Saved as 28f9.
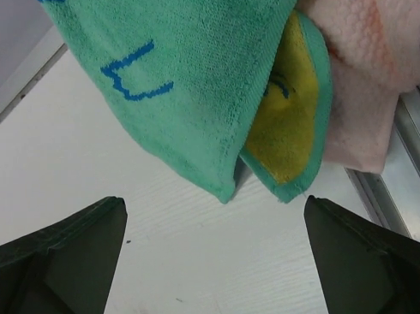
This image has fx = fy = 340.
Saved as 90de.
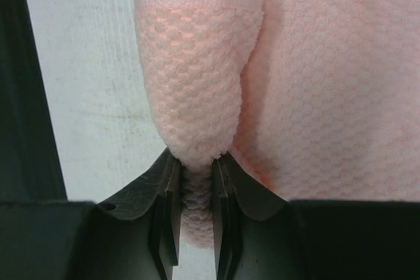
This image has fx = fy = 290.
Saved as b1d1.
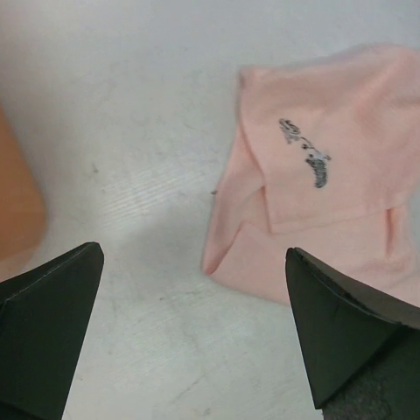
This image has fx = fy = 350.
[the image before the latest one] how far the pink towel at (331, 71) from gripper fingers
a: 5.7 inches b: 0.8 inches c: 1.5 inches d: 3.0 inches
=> d
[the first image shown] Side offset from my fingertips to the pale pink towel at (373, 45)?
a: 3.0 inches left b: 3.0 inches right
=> b
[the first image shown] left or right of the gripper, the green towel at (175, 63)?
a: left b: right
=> a
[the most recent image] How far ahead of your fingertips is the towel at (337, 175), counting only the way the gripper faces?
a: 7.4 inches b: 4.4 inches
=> a
